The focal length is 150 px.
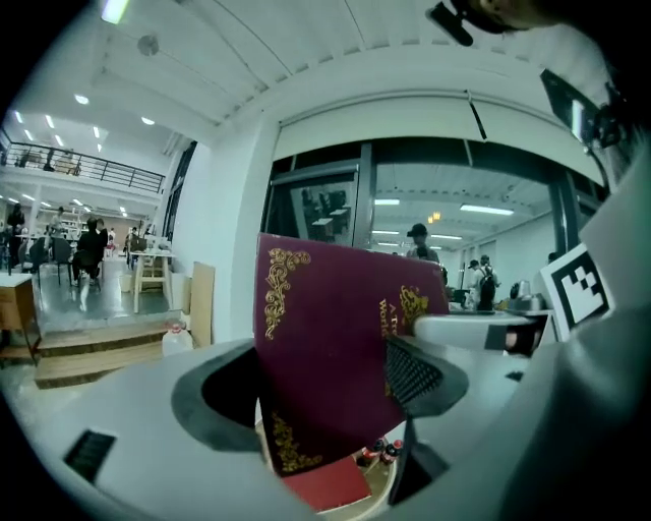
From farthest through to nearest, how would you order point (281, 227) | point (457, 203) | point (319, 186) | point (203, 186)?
point (457, 203)
point (203, 186)
point (281, 227)
point (319, 186)

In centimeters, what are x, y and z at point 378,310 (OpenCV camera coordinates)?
(3.8, 3.4, 10.5)

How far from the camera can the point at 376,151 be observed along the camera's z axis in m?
1.028

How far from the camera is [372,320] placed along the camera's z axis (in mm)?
102

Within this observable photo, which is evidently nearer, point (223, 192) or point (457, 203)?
point (223, 192)

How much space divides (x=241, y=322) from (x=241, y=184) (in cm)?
121.3

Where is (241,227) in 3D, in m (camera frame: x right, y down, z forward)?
(-0.701, -0.300, 1.163)

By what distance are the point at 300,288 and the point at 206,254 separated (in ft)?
5.822

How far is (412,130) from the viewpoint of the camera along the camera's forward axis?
75.0 centimetres

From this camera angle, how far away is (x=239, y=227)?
3.761ft

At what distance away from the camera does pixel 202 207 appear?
4.950 feet

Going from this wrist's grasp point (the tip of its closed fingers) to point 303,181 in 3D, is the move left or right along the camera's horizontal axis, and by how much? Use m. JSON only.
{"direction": "left", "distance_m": 0.200}

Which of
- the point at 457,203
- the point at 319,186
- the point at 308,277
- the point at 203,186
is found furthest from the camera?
the point at 457,203

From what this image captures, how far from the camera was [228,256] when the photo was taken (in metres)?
1.157

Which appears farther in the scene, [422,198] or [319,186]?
[422,198]

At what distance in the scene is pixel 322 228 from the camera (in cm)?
113.8

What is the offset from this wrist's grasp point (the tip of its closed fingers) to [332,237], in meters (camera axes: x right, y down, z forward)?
(0.036, -0.242, 0.990)

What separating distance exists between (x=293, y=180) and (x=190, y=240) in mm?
1641

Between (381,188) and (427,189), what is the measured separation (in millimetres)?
987

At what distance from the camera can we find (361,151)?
942 millimetres

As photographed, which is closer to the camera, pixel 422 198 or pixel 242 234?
pixel 242 234

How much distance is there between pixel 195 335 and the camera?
1416 millimetres

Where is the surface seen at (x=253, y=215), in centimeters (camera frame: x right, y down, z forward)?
(-63.6, -42.6, 124.4)

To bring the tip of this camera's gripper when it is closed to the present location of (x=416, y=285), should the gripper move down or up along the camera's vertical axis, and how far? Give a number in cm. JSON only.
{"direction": "up", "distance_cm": 3.5}

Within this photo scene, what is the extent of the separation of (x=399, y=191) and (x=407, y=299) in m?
3.739

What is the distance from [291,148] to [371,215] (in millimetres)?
963

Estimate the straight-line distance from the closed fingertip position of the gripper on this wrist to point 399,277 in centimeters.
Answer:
6.6
